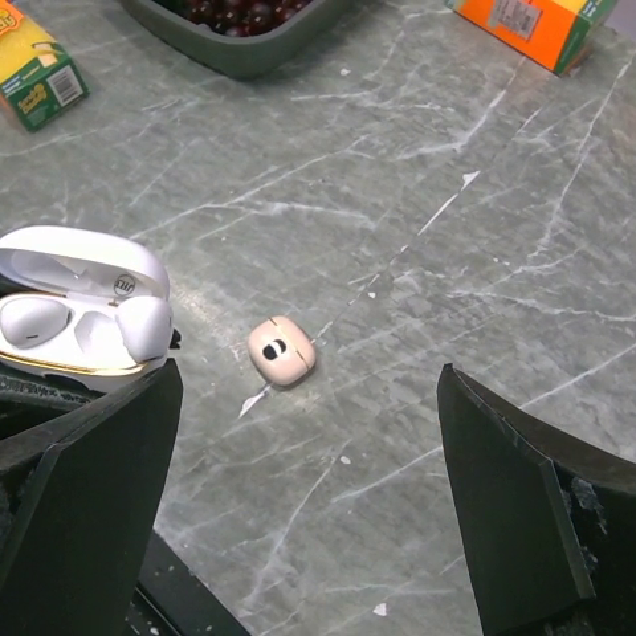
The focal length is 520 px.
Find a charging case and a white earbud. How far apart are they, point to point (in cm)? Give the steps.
Charging case: pixel (90, 270), depth ≈ 15.7 cm
White earbud: pixel (31, 321), depth ≈ 15.5 cm
Offset across the image ≈ 2.3 cm
Depth offset = 15.7 - 15.5 = 0.2 cm
Straight-line distance = √(offset across the image² + depth offset²) = √(2.3² + 0.2²) = 2.3 cm
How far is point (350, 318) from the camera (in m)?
0.449
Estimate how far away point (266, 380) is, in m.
0.425
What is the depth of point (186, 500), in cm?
38.9
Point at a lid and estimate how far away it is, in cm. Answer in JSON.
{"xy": [64, 261], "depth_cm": 15.3}
